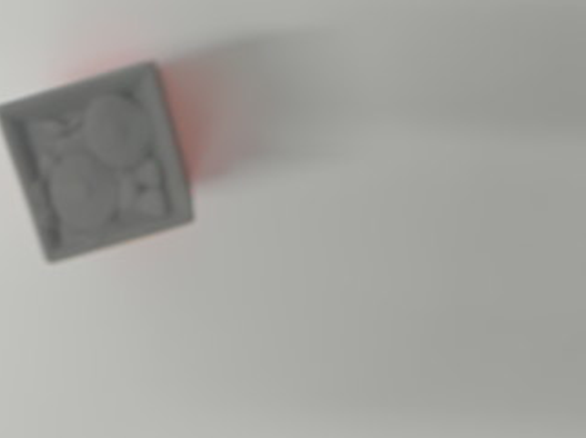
(1) Is the grey cube at 97,159 too wide to fit between gripper fingers that open to 10 cm? Answer yes or no.
Solution: no
(2) Does the grey cube at 97,159 need moving right or left to be centred horizontally in the frame?
Solution: right
